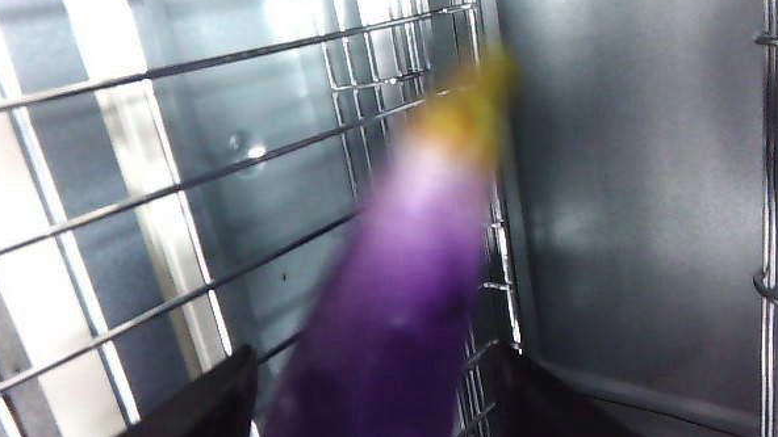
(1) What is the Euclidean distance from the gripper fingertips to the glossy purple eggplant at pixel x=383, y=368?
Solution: 0.002m
